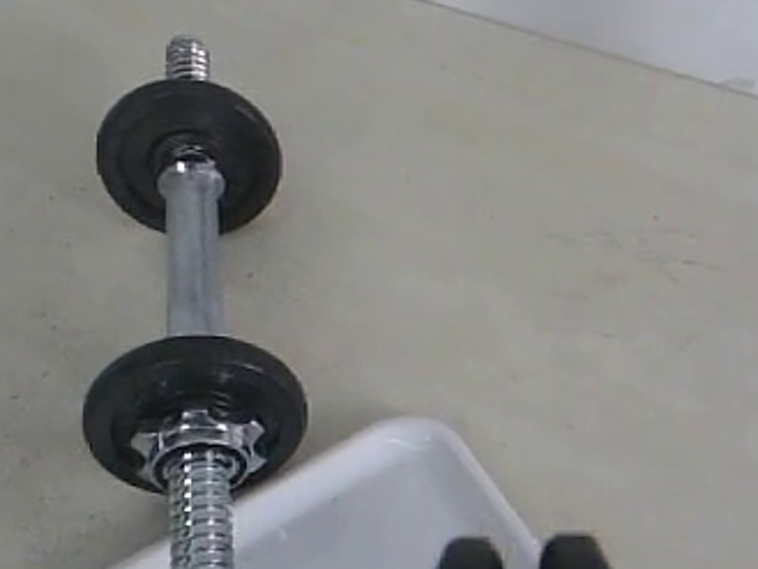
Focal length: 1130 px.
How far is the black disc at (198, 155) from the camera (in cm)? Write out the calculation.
Physical size ≈ 9.0 cm
Edges: (97, 152), (279, 158)
Size in the image = √((279 - 97)² + (158 - 152)²) = 182 px
Depth = focal length · physical size / size in the image = 1130 · 9.0 / 182 = 55.9 cm
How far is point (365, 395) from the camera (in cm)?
56.1
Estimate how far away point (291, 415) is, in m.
0.498
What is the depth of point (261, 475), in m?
0.518
